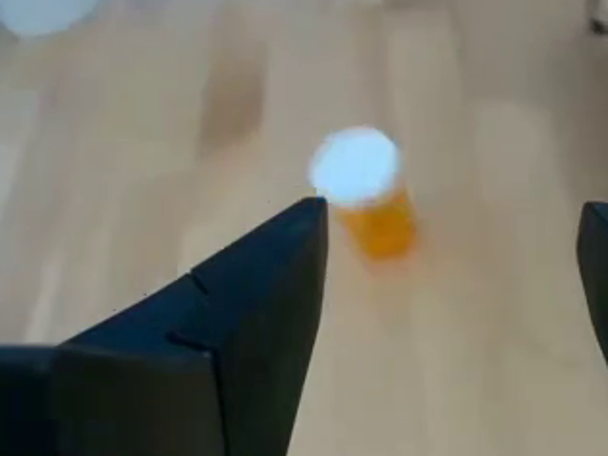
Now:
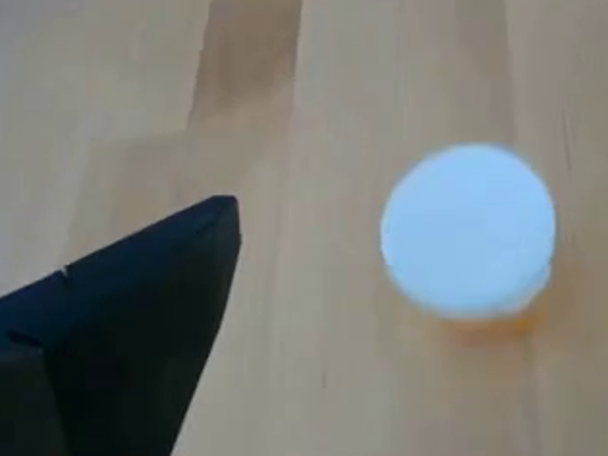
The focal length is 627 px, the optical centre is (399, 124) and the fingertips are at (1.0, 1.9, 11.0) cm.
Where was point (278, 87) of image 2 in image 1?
[249, 135]
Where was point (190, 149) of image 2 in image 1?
[194, 178]
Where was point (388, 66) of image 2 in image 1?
[320, 115]
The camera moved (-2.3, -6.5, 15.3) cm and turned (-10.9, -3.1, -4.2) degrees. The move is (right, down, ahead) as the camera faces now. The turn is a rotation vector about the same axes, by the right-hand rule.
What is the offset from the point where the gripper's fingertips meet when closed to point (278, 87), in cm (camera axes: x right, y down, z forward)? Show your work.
Same point in image 1: (249, 135)
Lens distortion: small
With the camera's turn undone = (249, 135) rotated by (10.9, 3.1, 4.2) degrees = (286, 5)
Parallax in y = 5 - 87 = -82 px
Pixels from centre = 5 - 124 = -119 px
Depth = (focal length × move down - pixels from centre × move ahead) / parallax = (627 × (-6.5) - (-119) × 15.3) / (-82) = (-4075.5 - (-1820.7)) / (-82) = -2254.8 / (-82) = 27.5 cm
Right of the camera = (x - centre x) × depth / focal length = (278 - 399) × 27.5 / 627 = -5.3 cm
Down from the camera = (y - centre y) × depth / focal length = (87 - 124) × 27.5 / 627 = -1.6 cm
Offset = (right, down, depth) - fingertips = (-5.3, -1.6, 27.5) - (1.0, 1.9, 11.0) = (-6.3, -3.5, 16.5) cm
If I closed now, would that point be between the fingertips? no
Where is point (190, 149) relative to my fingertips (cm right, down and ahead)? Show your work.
Same point in image 1: (194, 178)
Lens distortion: small
With the camera's turn undone = (194, 178) rotated by (10.9, 3.1, 4.2) degrees = (231, 45)
Parallax in y = 45 - 149 = -104 px
Pixels from centre = 45 - 124 = -79 px
Depth = (focal length × move down - pixels from centre × move ahead) / parallax = (627 × (-6.5) - (-79) × 15.3) / (-104) = (-4075.5 - (-1208.7)) / (-104) = -2866.8 / (-104) = 27.6 cm
Right of the camera = (x - centre x) × depth / focal length = (190 - 399) × 27.6 / 627 = -9.2 cm
Down from the camera = (y - centre y) × depth / focal length = (149 - 124) × 27.6 / 627 = 1.1 cm
Offset = (right, down, depth) - fingertips = (-9.2, 1.1, 27.6) - (1.0, 1.9, 11.0) = (-10.2, -0.8, 16.6) cm
If I closed now, would that point be between the fingertips? no
